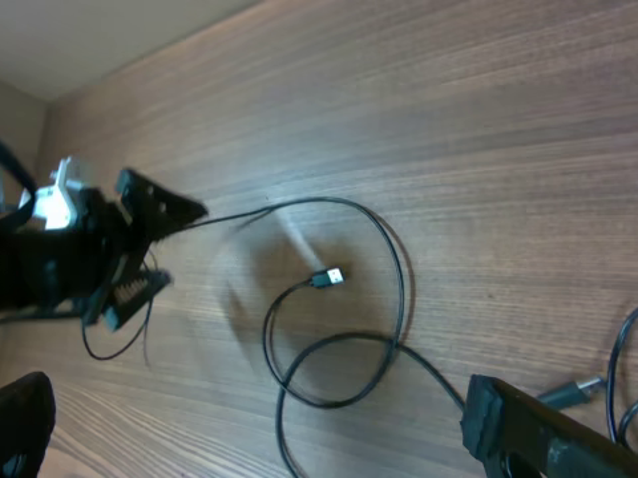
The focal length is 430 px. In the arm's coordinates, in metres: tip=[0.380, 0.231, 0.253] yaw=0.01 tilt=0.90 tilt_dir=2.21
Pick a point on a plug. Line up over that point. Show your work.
Plug: at (328, 278)
Going straight down, the gripper lands at: (493, 367)
Gap right in the picture ~ -0.123 m
Gap up in the picture ~ 0.073 m
Picture right, in the arm's axes = (cos(yaw), sin(yaw)) = (cos(0.01), sin(0.01)) = (1.000, 0.010)
Picture up, in the arm's axes = (-sin(yaw), cos(yaw)) = (-0.010, 1.000)
Move = gap right * picture right + gap up * picture up = -0.123 * (1.000, 0.010) + 0.073 * (-0.010, 1.000) = (-0.124, 0.072) m
Target = tip + move = (0.380, 0.231) + (-0.124, 0.072) = (0.256, 0.303) m
Length of the move = sqrt((-0.124)**2 + 0.072**2) = 0.143 m
Already lined up (within 0.02 m)? 0.143 >= 0.02, so no
